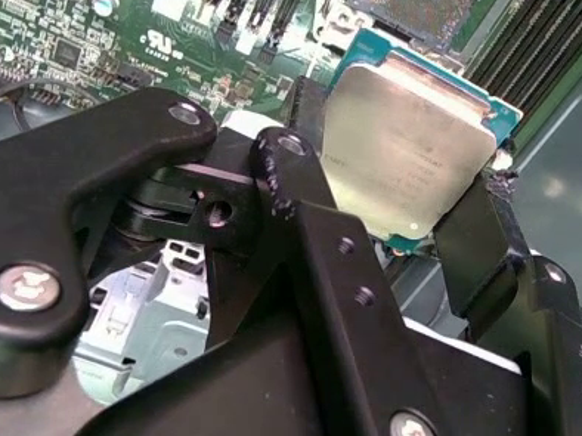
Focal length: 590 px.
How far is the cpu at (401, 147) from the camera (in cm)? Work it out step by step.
Real span: about 4.2 cm
Edges: (325, 104), (469, 185)
Apparent span = sqrt((469 - 325)^2 + (185 - 104)^2) = 165 px
Distance = focal length * real span / apparent span = 590 * 4.2 / 165 = 15.0 cm
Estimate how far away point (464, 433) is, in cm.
7.5
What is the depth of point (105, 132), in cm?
8.8
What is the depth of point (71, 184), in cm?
7.5
